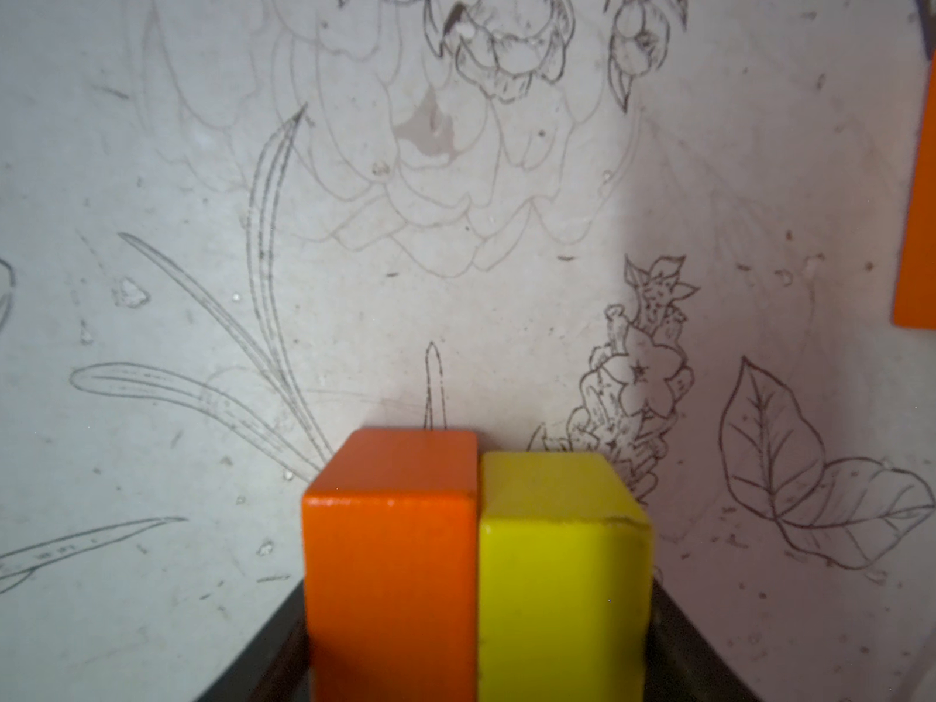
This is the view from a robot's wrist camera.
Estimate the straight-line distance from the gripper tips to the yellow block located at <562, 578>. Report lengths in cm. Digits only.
3.2
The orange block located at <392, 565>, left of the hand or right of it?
left
